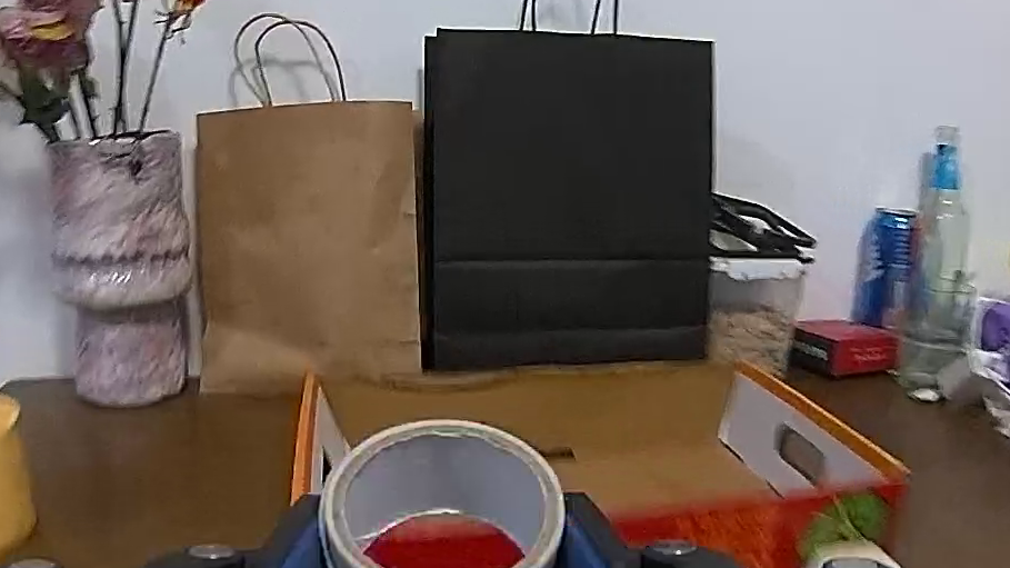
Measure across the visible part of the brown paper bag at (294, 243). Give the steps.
Real size: about 20.7 cm
Opposite edges: (198, 246), (416, 241)
Apparent size = sqrt((416 - 198)^2 + (246 - 241)^2) = 218 px
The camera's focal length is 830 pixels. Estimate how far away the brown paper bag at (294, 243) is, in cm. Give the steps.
Depth = focal length * real size / apparent size = 830 * 20.7 / 218 = 78.8 cm
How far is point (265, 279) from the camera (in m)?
0.750
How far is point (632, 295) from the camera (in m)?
0.733
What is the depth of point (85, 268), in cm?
66.9
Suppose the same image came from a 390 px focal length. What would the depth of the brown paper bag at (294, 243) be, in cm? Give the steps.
Depth = focal length * real size / apparent size = 390 * 20.7 / 218 = 37.0 cm
